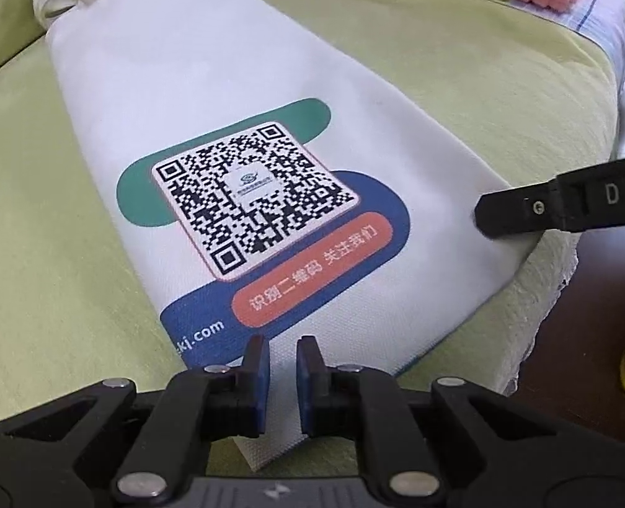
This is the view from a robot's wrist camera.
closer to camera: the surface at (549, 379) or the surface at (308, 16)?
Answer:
surface at (308, 16)
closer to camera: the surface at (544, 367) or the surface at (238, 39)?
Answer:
surface at (238, 39)
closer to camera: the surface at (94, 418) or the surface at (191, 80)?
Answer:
surface at (94, 418)
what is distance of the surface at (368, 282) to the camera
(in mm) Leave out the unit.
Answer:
179
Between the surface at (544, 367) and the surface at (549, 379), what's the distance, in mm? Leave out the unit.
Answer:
19
